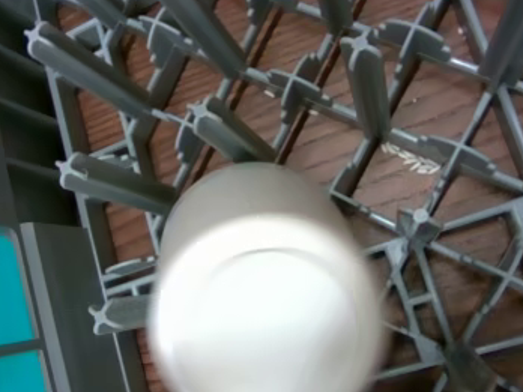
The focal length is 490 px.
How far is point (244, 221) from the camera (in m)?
0.110
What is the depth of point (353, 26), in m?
0.220
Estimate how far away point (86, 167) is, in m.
0.169
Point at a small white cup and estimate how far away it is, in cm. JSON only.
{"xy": [268, 340], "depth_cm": 11.5}
